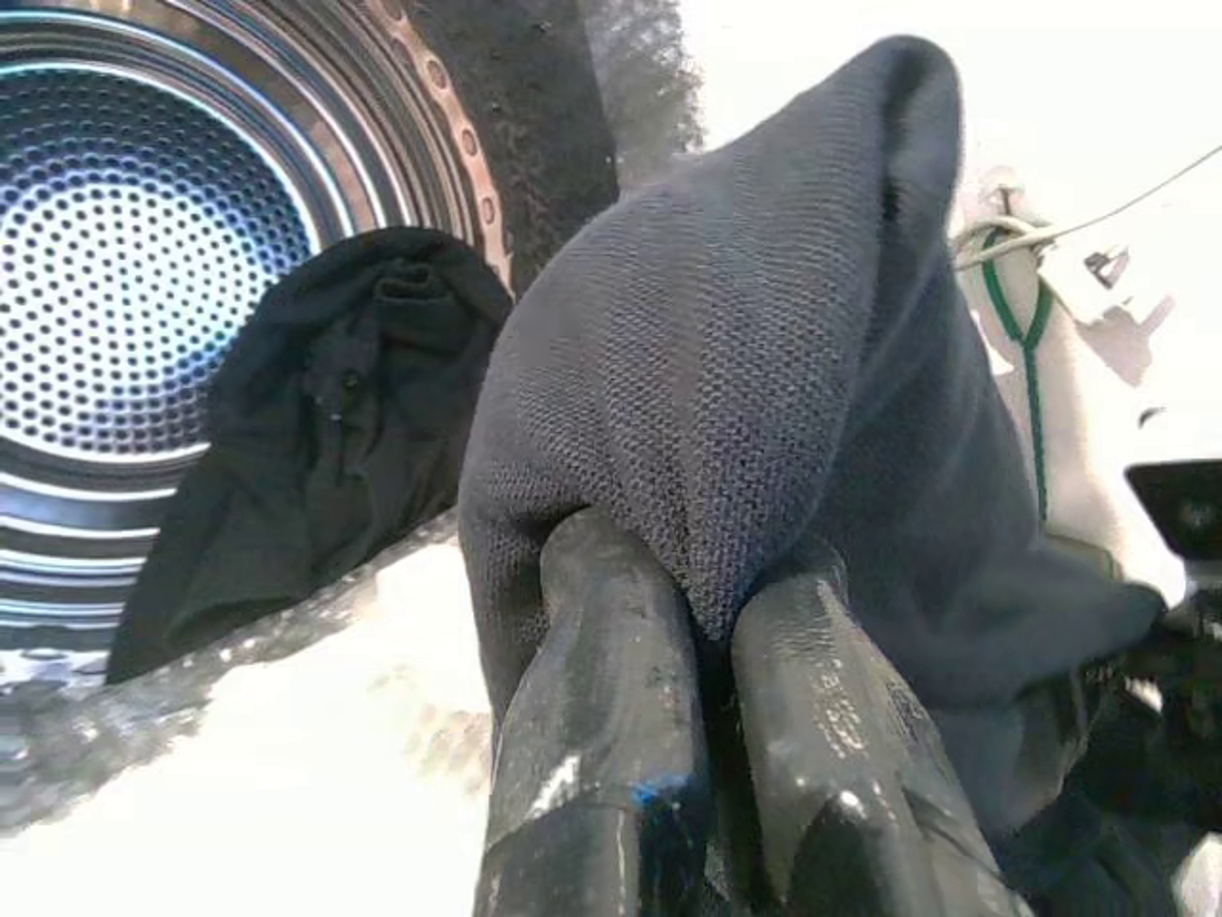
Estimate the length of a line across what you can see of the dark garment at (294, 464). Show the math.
Physical size ≈ 12.6 cm
Opposite edges: (208, 430), (429, 517)
Size in the image = √((429 - 208)² + (517 - 430)²) = 238 px
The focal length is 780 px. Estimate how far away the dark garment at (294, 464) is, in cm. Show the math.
Distance = focal length · physical size / size in the image = 780 · 12.6 / 238 = 41.3 cm
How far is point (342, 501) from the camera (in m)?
0.395
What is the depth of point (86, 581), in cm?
61.3
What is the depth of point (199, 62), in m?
0.633
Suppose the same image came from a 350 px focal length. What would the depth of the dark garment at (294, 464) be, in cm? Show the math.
Distance = focal length · physical size / size in the image = 350 · 12.6 / 238 = 18.5 cm
